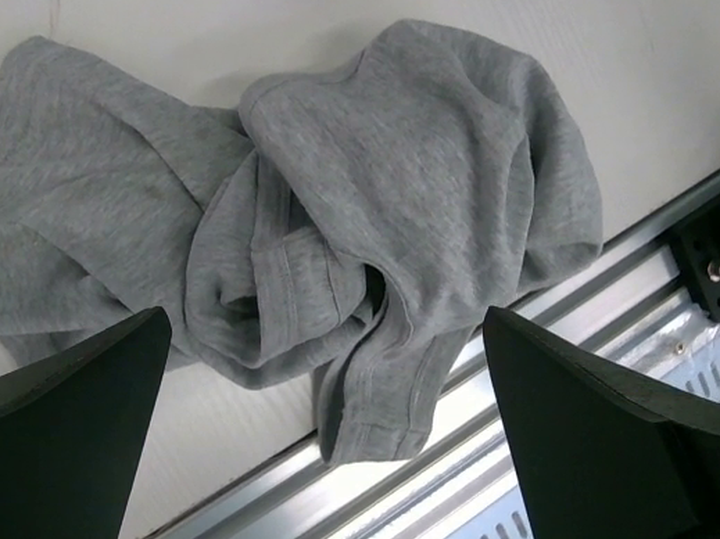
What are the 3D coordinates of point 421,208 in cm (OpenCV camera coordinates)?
(2.1, -2.1, 19.2)

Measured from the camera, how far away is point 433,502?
29.9cm

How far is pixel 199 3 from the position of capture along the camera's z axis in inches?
9.96

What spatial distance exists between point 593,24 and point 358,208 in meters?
0.23

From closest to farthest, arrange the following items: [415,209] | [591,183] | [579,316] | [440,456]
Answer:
[415,209]
[591,183]
[440,456]
[579,316]

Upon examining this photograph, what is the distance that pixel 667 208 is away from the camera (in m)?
0.34

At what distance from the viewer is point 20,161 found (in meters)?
0.23

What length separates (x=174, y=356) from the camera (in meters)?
0.25

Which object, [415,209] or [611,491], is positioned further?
[415,209]

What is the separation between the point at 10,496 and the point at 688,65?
1.341 feet

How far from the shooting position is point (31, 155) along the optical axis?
0.759ft

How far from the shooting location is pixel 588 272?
0.33 meters

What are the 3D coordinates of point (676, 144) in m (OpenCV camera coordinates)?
(0.198, -0.078, 0.347)

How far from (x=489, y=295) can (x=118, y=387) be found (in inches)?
5.59

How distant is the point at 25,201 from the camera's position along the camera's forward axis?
231mm

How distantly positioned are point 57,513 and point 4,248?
0.18 meters

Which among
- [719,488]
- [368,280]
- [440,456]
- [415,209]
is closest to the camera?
[719,488]

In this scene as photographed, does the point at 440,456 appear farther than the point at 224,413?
Yes

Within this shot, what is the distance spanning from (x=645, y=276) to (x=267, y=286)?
24.9 centimetres

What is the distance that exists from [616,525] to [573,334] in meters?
0.25

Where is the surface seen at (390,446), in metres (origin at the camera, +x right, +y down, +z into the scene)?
(0.015, 0.087, 0.271)

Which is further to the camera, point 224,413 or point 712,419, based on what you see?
point 224,413

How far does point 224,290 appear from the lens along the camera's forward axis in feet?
0.73
